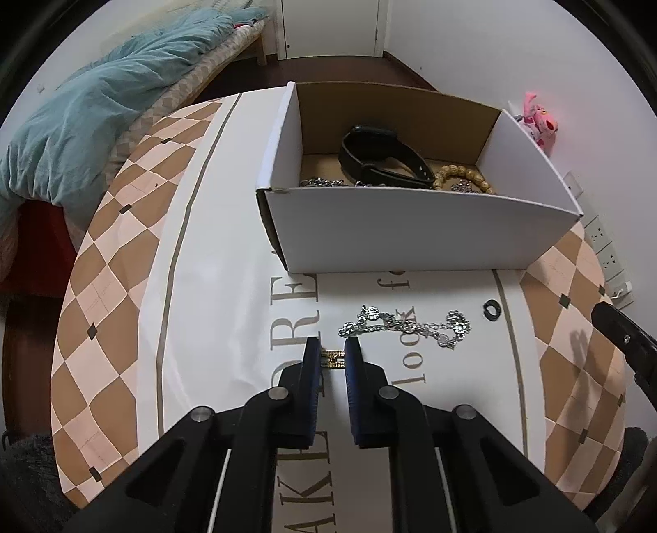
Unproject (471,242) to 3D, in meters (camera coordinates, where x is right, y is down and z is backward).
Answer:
(0.076, -0.020, -0.120)

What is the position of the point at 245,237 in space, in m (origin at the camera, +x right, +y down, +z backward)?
(-0.057, -0.028, -0.162)

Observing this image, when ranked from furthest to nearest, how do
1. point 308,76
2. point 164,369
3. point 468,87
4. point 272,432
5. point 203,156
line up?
point 308,76 → point 468,87 → point 203,156 → point 164,369 → point 272,432

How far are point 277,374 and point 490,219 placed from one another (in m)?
0.133

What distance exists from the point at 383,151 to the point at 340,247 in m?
0.112

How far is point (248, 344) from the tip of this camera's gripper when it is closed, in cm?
4.5

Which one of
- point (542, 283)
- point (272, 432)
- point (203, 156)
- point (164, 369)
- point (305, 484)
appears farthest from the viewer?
point (203, 156)

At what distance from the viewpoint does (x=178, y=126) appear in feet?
0.808

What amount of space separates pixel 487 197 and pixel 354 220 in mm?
59

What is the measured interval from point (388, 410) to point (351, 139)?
180 mm

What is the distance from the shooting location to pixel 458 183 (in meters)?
0.185

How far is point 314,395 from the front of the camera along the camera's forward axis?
7.9cm

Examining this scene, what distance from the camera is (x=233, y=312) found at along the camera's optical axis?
0.455 ft

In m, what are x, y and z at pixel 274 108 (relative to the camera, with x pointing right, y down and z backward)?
(-0.067, -0.202, -0.245)

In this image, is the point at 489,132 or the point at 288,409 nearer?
the point at 288,409

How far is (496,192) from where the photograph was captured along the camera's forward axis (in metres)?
0.176

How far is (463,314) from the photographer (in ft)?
0.453

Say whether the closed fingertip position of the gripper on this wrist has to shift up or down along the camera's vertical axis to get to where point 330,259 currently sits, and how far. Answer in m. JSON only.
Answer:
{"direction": "up", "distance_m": 0.045}

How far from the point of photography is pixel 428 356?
0.420 feet

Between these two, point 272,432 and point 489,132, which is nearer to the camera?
point 272,432

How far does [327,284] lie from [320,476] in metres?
0.109

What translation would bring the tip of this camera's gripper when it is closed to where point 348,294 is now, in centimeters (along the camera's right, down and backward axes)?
(1.0, -2.6, -1.4)

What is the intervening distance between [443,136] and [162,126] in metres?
0.359

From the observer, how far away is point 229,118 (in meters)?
0.241

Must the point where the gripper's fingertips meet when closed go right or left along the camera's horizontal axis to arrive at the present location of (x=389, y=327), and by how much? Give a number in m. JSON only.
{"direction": "right", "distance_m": 0.033}

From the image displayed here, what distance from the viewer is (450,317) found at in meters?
0.137

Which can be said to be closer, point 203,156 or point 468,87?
point 203,156
